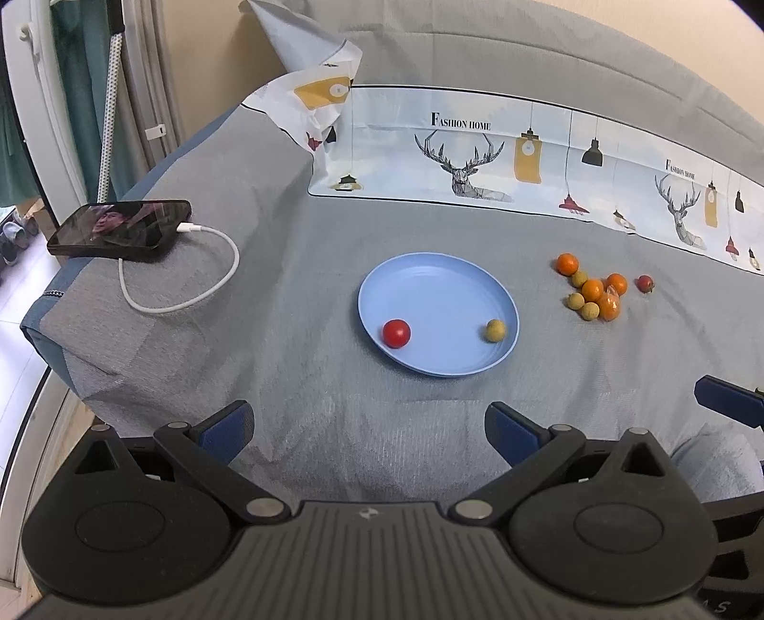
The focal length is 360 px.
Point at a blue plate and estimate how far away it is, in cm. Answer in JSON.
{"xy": [444, 295], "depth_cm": 45.7}
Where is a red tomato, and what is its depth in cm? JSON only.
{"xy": [396, 332], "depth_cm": 39.0}
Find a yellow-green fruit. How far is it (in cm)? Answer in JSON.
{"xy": [494, 330], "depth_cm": 40.4}
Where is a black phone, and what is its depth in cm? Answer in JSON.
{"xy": [131, 229], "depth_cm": 26.1}
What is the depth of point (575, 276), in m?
0.489
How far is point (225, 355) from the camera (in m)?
0.318
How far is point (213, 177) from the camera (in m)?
0.357
